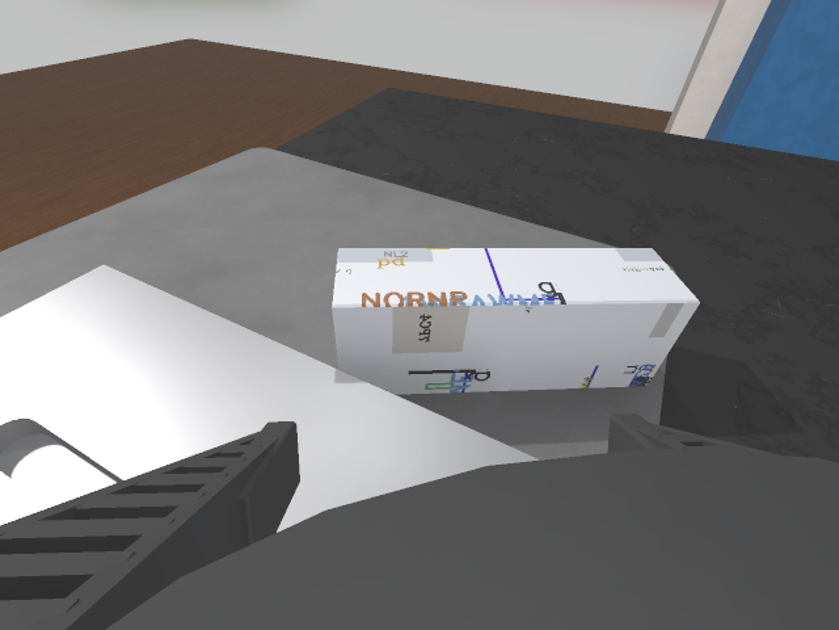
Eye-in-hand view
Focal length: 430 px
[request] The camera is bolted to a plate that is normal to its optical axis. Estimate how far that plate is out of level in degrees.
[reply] 49
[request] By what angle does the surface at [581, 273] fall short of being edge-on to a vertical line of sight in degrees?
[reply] 90
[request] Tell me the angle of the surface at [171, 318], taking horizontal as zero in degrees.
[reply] 0
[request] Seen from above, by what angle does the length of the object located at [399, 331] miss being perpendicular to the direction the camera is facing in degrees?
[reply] 5
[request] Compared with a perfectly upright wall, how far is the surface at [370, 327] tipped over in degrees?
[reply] 0
